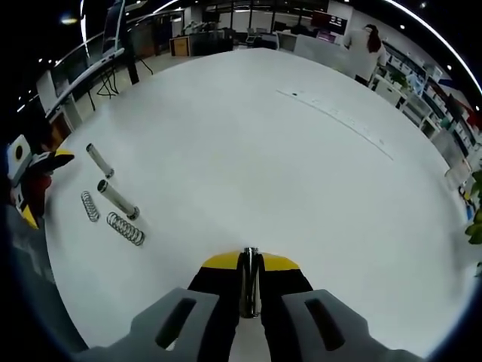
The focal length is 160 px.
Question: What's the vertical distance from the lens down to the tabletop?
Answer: 5.6 inches

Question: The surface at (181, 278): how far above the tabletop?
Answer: 0.0 inches

